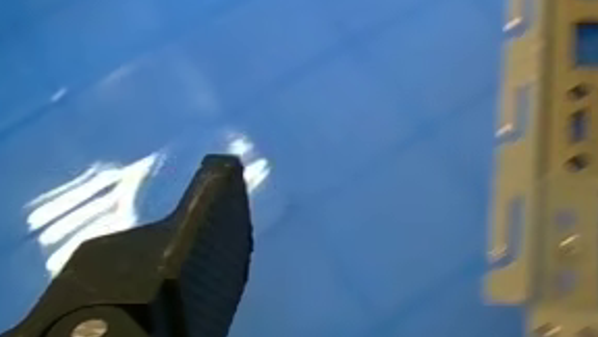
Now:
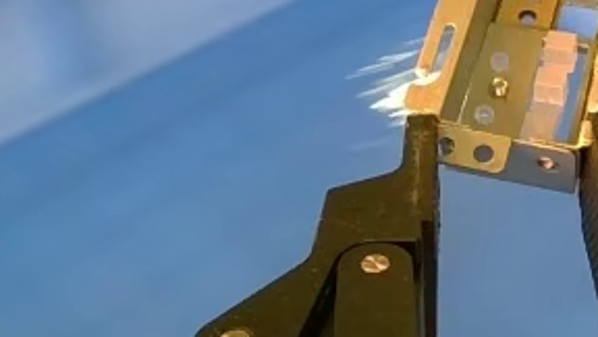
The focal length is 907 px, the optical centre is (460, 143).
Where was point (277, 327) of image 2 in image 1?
on the gripper
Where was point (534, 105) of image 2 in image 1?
moved
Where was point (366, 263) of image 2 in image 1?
on the gripper
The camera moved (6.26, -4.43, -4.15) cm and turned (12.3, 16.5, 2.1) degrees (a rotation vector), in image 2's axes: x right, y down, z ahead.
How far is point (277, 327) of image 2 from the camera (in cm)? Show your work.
In image 1: it moves with the camera, so can't triangulate
Depth ~ 10.9 cm
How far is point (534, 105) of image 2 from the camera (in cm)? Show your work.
In image 1: it moved, so can't triangulate
Depth ~ 17.2 cm
